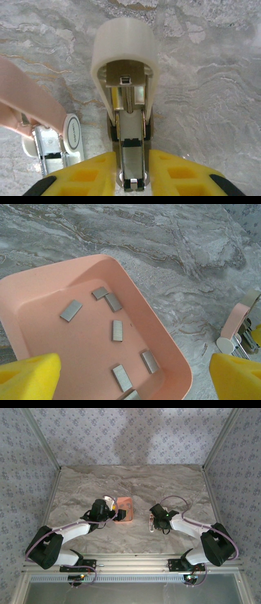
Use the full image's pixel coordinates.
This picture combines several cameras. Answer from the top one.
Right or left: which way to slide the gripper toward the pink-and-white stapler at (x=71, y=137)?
Left
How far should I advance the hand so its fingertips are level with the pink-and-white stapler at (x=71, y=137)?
1.0 centimeters
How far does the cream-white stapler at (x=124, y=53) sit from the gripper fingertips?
6.8 centimeters
